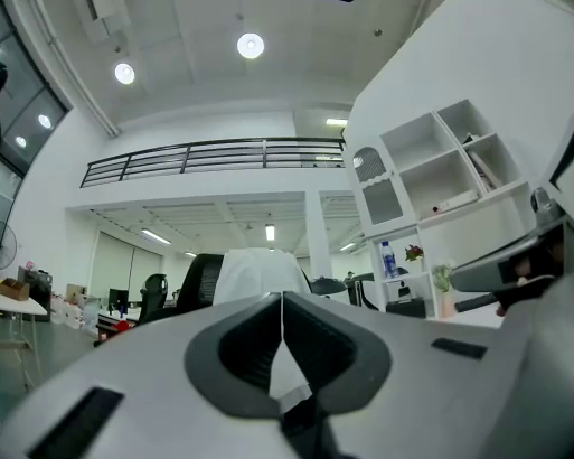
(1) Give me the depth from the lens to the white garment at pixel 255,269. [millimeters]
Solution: 395 millimeters
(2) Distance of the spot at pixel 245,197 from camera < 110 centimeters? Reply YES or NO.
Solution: NO
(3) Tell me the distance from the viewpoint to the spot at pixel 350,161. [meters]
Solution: 1.064 meters
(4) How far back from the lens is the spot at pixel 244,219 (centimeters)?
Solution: 370.1 centimeters
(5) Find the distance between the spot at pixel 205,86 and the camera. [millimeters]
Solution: 3075 millimeters
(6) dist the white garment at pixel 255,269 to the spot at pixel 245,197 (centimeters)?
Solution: 228.1 centimeters
